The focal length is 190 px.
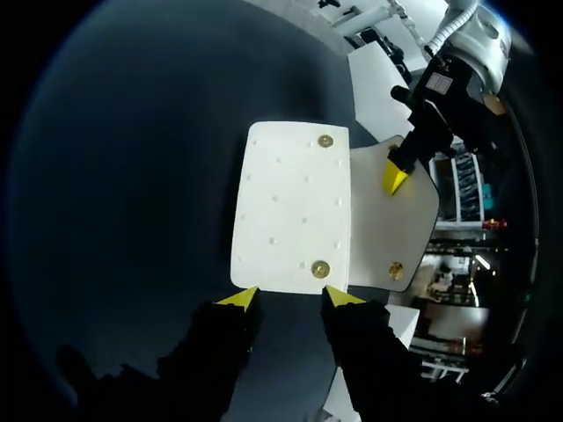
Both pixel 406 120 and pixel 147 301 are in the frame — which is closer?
pixel 147 301

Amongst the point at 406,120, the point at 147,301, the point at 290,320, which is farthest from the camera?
the point at 406,120

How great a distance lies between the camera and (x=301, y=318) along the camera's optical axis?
1.046 ft

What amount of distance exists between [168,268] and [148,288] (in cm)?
4.0

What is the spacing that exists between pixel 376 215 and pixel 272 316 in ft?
0.737

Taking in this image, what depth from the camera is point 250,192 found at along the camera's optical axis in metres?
0.192

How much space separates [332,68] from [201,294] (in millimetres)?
639

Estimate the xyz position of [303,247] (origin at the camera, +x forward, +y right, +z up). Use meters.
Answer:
(0.178, 0.011, -0.028)

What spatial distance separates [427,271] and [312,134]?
3790 millimetres

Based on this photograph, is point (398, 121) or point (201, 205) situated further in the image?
point (398, 121)

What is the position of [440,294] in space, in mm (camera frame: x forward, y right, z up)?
(2470, 2812, -1444)

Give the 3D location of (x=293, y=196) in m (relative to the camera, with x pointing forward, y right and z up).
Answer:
(0.187, 0.002, 0.022)

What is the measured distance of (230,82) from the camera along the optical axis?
0.230 meters

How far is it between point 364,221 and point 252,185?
5.64 inches

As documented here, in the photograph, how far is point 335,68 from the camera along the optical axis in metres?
0.428

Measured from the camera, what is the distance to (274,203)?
7.40 inches

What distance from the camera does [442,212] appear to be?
185.9 cm

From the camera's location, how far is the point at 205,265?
0.708 ft

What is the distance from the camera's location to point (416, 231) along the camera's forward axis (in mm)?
166

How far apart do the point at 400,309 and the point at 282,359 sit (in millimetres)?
501

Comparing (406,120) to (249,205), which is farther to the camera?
(406,120)

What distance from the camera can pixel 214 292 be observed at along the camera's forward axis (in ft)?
0.724

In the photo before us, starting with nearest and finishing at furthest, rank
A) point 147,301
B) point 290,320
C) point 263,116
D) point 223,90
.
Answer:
point 147,301 < point 223,90 < point 263,116 < point 290,320
